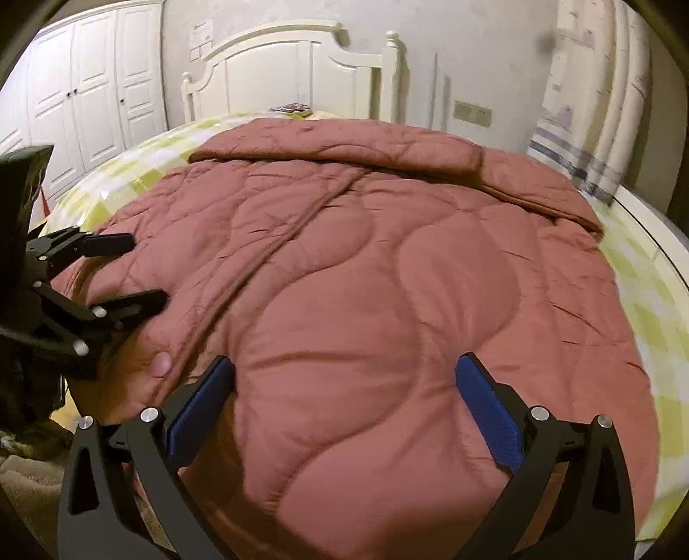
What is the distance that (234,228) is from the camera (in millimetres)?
180

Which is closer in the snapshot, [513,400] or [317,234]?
[513,400]

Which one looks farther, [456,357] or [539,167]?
[539,167]

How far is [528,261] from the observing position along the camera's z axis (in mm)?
154

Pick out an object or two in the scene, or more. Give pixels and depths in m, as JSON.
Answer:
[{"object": "white headboard", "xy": [293, 69], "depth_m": 1.057}]

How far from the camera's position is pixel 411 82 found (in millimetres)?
951

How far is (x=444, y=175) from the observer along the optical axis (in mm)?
241

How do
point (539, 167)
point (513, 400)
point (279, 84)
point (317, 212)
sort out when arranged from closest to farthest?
point (513, 400)
point (317, 212)
point (539, 167)
point (279, 84)

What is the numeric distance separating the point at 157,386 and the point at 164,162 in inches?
17.06

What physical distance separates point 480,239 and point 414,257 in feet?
0.20

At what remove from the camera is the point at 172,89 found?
1.44m

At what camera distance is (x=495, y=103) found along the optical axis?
2.790ft

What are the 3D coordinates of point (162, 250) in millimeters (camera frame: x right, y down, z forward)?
(-138, -25, 164)

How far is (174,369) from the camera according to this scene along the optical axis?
10.2 cm

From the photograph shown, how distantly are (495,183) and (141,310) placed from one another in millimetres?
315

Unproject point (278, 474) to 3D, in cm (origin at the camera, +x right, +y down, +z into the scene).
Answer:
(-2.5, 7.1, 7.9)

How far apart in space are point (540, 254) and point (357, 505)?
0.640ft

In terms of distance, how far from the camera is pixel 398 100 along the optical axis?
3.339 feet
